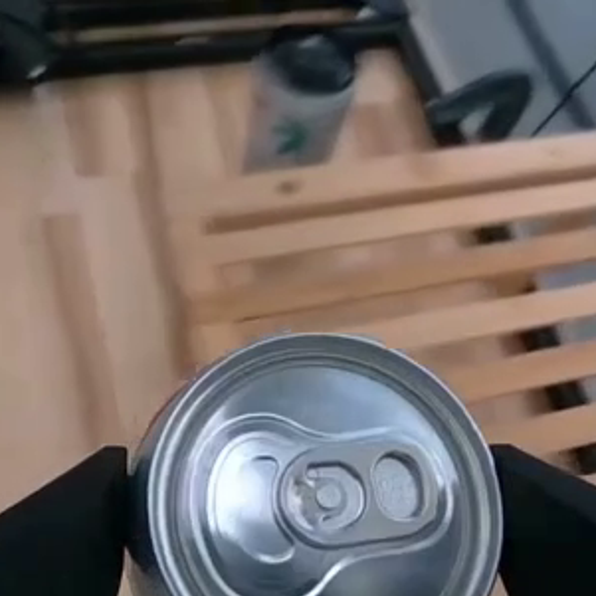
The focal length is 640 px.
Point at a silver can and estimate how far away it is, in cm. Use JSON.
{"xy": [319, 501], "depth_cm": 9.5}
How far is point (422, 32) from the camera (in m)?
0.57
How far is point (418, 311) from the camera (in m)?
0.28
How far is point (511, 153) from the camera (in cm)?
31.5
